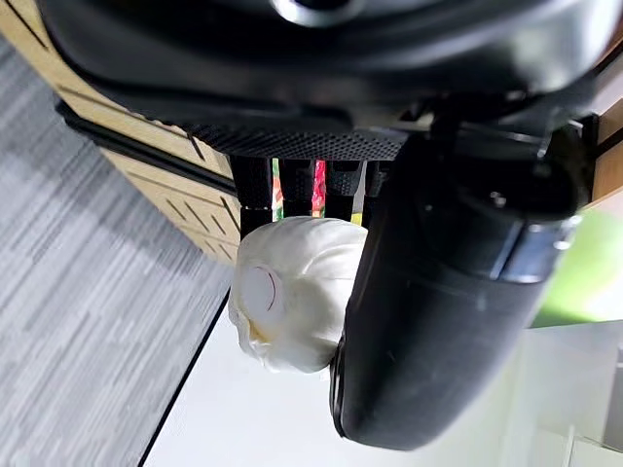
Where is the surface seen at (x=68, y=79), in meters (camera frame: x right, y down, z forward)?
(-0.524, -0.337, 0.591)

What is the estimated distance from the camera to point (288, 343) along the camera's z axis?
0.106m

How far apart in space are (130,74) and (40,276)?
117.7cm

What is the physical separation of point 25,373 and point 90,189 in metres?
0.625

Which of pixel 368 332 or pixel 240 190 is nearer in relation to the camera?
pixel 368 332

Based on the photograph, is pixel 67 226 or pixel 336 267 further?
pixel 67 226

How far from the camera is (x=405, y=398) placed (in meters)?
0.063

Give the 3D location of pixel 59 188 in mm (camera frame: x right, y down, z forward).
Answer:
(-770, -165, 846)

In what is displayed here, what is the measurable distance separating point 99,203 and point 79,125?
306 mm

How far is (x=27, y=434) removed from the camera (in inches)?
39.57

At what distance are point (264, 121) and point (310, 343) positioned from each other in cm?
7.3

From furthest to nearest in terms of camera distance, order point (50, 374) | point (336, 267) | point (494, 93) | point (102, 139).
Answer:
point (50, 374) > point (102, 139) > point (336, 267) > point (494, 93)

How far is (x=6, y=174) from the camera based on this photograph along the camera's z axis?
0.702m

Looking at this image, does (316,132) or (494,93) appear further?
(316,132)

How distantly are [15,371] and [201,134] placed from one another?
130.5cm

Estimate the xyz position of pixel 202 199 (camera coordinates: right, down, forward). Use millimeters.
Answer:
(-385, -142, 915)

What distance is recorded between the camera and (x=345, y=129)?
0.064m

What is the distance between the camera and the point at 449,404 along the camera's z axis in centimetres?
6.2

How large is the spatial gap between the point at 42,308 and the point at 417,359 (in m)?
1.269

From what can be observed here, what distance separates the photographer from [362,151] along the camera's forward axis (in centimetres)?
8.4

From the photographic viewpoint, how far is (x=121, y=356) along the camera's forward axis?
4.644 feet

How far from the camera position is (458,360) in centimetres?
5.5

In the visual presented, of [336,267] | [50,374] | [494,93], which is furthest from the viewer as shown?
[50,374]
